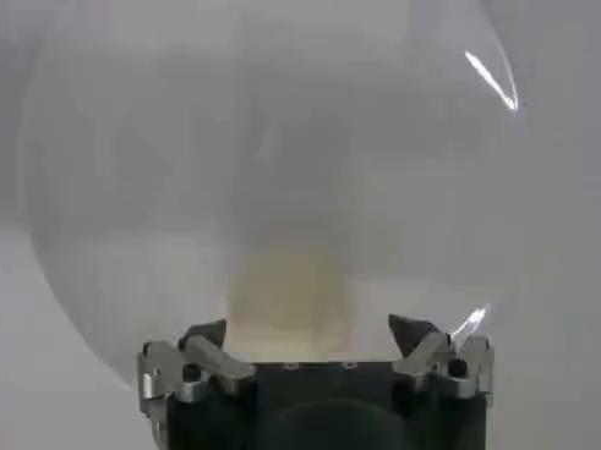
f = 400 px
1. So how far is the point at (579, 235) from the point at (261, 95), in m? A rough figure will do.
About 0.27 m.
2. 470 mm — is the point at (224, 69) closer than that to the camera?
Yes.
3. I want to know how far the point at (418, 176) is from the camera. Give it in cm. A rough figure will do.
About 27 cm.
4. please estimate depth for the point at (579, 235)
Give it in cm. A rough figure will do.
About 31 cm.
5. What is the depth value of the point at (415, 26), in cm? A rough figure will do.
About 25 cm.
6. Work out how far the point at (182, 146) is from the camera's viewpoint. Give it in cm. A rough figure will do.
About 23 cm.
